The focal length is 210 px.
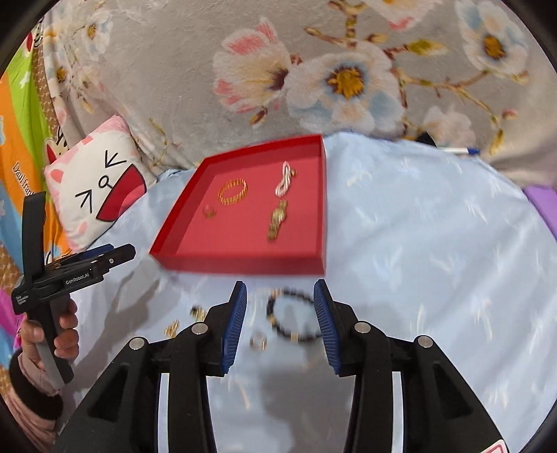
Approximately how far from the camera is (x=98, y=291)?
308 mm

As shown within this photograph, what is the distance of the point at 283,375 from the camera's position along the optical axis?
16.9 cm

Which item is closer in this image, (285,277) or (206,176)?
(285,277)

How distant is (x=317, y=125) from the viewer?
398 mm

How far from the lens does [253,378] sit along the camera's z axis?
171 millimetres

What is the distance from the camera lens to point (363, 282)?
21.7 centimetres

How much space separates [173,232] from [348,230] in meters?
0.269

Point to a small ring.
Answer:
(258, 340)

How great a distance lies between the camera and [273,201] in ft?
1.102

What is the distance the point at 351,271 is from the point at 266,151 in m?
0.272

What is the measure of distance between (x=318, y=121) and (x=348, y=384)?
17.00 inches

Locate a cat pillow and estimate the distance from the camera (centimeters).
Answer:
(97,188), 43.4 centimeters

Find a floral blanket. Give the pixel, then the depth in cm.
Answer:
(313,70), 29.4 cm

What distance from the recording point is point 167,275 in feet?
0.976

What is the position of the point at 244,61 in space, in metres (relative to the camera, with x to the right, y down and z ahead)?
(-0.066, -0.320, 0.300)

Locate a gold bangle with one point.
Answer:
(233, 192)

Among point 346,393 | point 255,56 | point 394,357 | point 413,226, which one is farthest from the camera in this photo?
point 255,56

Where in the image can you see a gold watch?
(277,220)

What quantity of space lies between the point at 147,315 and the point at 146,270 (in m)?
0.097

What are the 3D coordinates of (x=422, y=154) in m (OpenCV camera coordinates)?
(0.250, -0.140, 0.299)

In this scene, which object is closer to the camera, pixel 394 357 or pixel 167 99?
pixel 394 357

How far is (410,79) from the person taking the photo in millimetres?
246

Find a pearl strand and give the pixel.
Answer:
[285,181]
